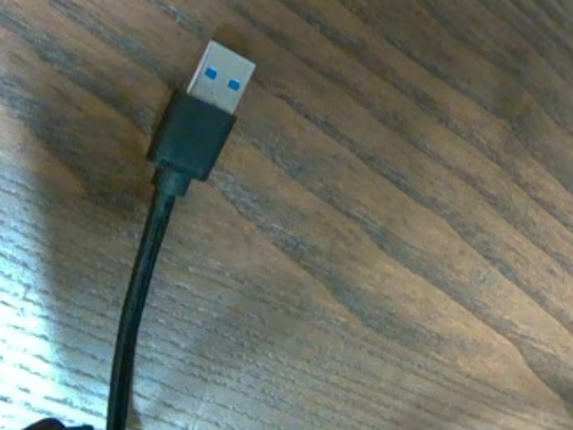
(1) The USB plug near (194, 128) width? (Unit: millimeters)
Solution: Looks like 14 millimeters.
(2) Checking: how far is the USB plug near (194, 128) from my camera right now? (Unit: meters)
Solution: 0.128 meters, roughly.
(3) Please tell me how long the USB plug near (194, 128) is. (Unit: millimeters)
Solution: Approximately 34 millimeters.
